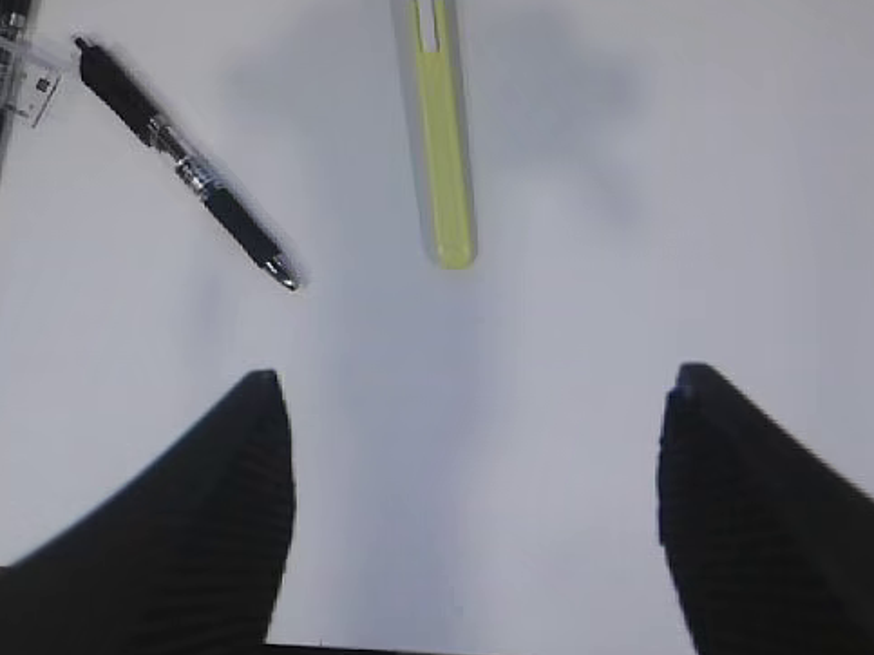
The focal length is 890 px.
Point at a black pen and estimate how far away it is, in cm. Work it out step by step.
Position in the image: (102, 73)
Edges: (82, 53), (296, 279)
Span in pixels = √((296 − 82)² + (279 − 53)²) = 311 px
Real span ≈ 13.7 cm
Depth = focal length × real span / span in pixels = 890 × 13.7 / 311 = 39.2 cm
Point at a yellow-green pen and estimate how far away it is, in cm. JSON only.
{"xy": [435, 67], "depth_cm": 37.5}
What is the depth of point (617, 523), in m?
0.37
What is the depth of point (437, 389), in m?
0.38
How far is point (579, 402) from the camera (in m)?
0.37
